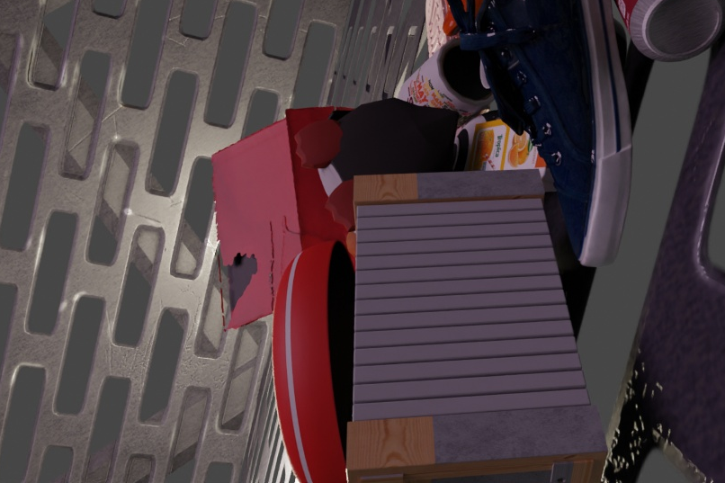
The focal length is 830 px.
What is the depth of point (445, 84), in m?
0.818
